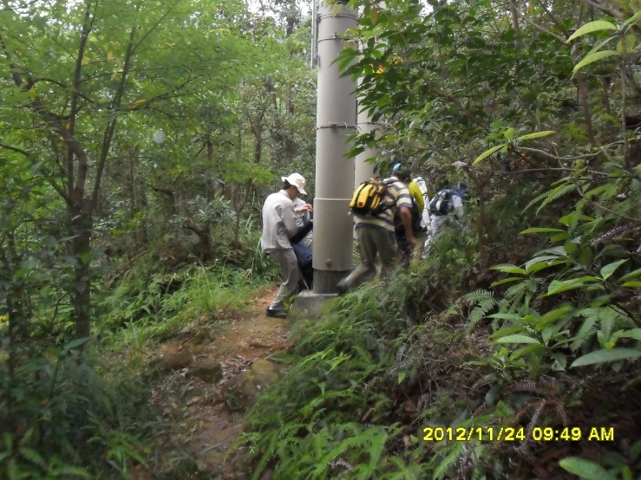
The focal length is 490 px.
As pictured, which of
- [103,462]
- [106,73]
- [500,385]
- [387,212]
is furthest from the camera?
[387,212]

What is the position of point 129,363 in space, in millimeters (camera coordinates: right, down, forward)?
(-1884, 1220, 4840)

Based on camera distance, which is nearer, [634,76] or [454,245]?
[634,76]

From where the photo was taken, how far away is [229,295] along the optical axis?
7.05m

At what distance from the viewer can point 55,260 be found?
11.5 ft

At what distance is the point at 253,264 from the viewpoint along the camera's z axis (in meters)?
8.74

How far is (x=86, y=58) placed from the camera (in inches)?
152

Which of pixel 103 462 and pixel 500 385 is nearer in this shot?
pixel 500 385

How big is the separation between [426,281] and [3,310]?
3202 mm

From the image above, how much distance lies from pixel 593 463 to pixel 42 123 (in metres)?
4.16

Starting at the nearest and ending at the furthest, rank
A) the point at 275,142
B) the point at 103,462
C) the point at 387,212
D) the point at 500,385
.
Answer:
1. the point at 500,385
2. the point at 103,462
3. the point at 387,212
4. the point at 275,142

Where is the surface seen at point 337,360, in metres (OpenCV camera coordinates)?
(0.14, 0.97, 3.94)

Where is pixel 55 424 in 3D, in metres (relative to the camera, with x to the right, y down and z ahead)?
(-1.76, 1.23, 3.24)

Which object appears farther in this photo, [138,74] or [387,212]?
[387,212]

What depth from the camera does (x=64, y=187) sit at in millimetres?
4031

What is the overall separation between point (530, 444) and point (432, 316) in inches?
66.4

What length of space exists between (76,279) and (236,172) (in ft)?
7.38

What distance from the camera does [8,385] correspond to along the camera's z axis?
10.4ft

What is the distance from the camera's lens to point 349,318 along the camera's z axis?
4.57m

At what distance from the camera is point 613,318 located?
209 cm

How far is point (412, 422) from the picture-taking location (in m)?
3.07

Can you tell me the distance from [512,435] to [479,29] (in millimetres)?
3184

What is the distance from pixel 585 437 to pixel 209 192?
8006mm
